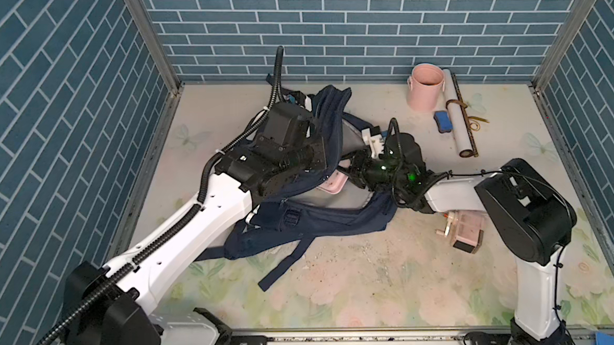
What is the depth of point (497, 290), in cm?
84.0
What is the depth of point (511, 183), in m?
0.60
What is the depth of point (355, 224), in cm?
87.5
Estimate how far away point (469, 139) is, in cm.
107.4
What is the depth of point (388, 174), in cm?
83.8
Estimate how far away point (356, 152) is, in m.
0.87
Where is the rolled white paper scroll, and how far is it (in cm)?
(463, 133), 107.8 cm
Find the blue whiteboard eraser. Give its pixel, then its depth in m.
(445, 123), 1.122 m
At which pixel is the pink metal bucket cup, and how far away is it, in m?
(426, 84), 1.084 m
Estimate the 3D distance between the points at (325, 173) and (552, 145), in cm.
71.0
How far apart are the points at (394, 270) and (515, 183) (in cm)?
38.5
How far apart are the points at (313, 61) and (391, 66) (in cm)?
25.3
